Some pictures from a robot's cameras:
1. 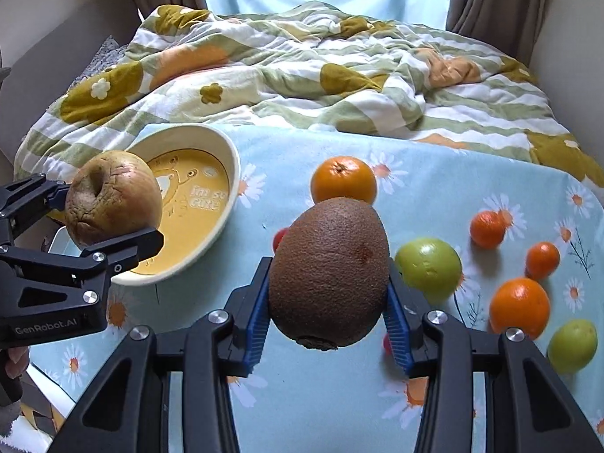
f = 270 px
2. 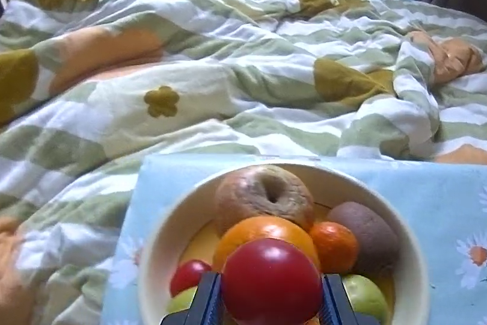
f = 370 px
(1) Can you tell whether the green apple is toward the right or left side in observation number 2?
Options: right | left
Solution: right
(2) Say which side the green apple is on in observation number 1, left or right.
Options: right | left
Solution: right
